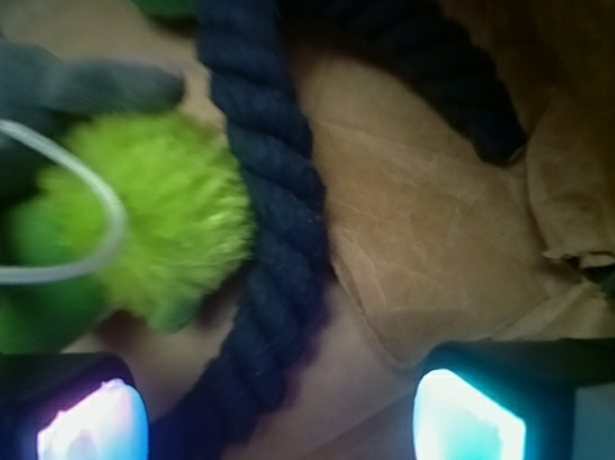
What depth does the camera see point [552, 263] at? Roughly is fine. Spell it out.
Four inches.
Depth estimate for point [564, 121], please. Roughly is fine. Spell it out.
Four inches.
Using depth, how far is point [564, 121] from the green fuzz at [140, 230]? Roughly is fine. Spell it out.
Four inches.
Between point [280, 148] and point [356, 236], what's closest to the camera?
Point [280, 148].
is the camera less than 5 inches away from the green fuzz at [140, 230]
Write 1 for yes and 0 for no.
1
